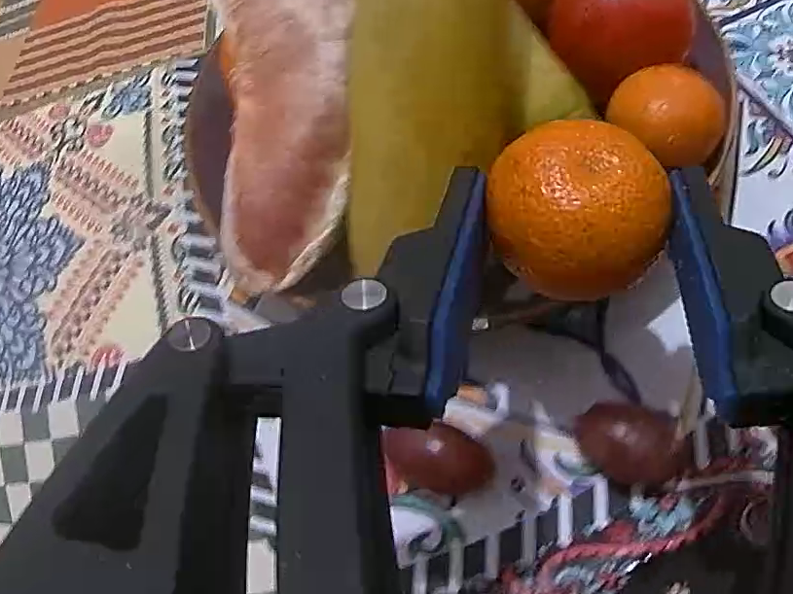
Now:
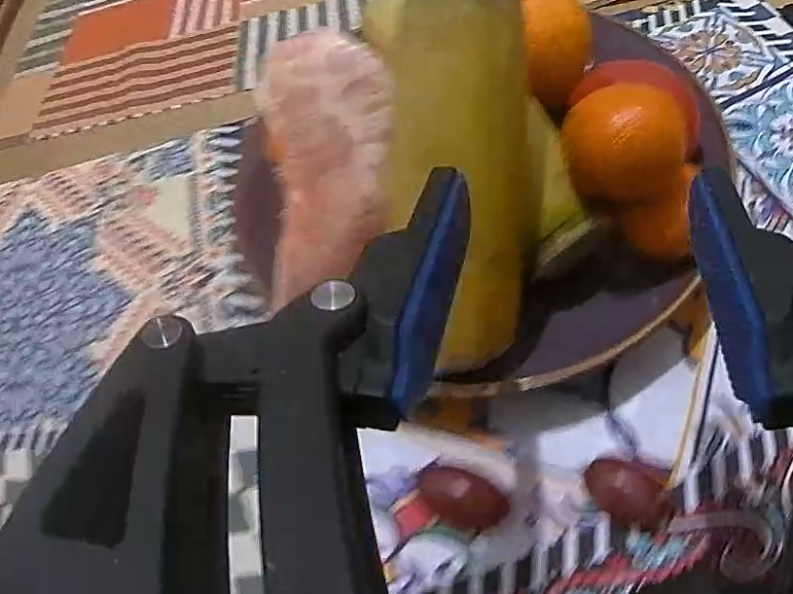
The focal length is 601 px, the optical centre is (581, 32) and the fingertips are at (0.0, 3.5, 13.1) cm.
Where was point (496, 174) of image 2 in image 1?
[471, 57]
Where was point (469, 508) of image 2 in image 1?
[447, 470]
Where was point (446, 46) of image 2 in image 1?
out of view
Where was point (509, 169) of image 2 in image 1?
[486, 56]
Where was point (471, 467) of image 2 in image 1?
[450, 420]
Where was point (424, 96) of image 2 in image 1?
out of view
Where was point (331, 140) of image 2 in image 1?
[289, 38]
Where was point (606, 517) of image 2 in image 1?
[605, 478]
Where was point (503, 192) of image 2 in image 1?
[479, 78]
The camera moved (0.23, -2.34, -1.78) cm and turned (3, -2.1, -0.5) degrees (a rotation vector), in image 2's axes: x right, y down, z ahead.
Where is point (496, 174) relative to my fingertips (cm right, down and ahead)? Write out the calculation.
In image 1: (471, 57)
Lens distortion: small
Without the rotation = (471, 57) rotated by (-3, 2.1, 0.5) degrees = (493, 88)
Disparity in y = 88 - 174 = -86 px
Pixels from centre = 88 - 32 = 56 px
Depth = (focal length * move down - pixels from centre * move ahead) / disparity = (601 * (-2.34) - 56 * (-1.78)) / (-86) = (-1406.34 - (-99.68)) / (-86) = -1306.66 / (-86) = 15.2 cm
Right of the camera = (x - centre x) * depth / focal length = (496 - 581) * 15.2 / 601 = -2.1 cm
Down from the camera = (y - centre y) * depth / focal length = (174 - 32) * 15.2 / 601 = 3.6 cm
From the fingertips = (right, down, depth) - fingertips = (-2.1, 3.6, 15.2) - (0.0, 3.5, 13.1) = (-2.1, 0.1, 2.1) cm
If I closed now, would that point be between the fingertips? no
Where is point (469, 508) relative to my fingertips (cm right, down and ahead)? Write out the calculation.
In image 1: (447, 470)
Lens distortion: too large to triangulate
Depth by eye ≈ 12.5 cm
Right of the camera ≈ -3.1 cm
Down from the camera ≈ 13.2 cm
From the fingertips = (right, down, depth) - fingertips = (-3.1, 13.2, 12.5) - (0.0, 3.5, 13.1) = (-3.1, 9.7, -0.6) cm
If I closed now, would that point be between the fingertips? no
